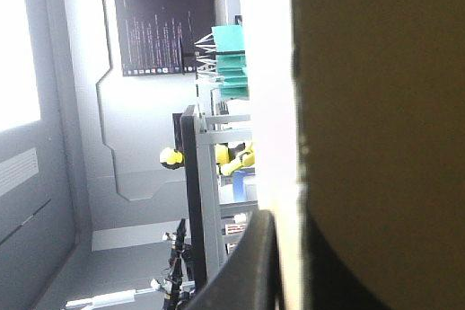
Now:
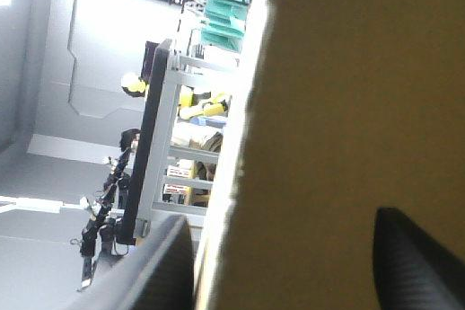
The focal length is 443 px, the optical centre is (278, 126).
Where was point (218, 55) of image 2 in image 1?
[241, 106]
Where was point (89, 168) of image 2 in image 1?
[151, 249]
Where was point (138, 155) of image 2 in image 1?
[192, 222]
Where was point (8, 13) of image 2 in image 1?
[41, 126]
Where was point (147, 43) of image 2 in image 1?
[174, 115]
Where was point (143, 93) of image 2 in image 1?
[182, 163]
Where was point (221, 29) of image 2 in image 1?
[236, 81]
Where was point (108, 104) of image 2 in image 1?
[153, 183]
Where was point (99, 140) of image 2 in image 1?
[153, 220]
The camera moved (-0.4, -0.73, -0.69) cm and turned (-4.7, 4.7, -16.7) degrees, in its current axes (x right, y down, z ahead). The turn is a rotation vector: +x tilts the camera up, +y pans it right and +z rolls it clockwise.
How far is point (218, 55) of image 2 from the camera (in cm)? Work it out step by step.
Same point in image 1: (241, 106)
Lens distortion: small
With the camera's turn undone = (241, 106) rotated by (4.7, -4.7, 16.7) degrees = (217, 54)
Shift in x = 217 - 218 = -1 px, too small to triangulate
Depth by eye ≈ 333.2 cm
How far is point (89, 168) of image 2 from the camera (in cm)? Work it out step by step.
Same point in image 1: (151, 249)
Lens distortion: small
With the camera's turn undone = (151, 249) rotated by (4.7, -4.7, 16.7) degrees = (88, 167)
Shift in x = 88 - 89 = -1 px, too small to triangulate
Depth by eye ≈ 434.5 cm
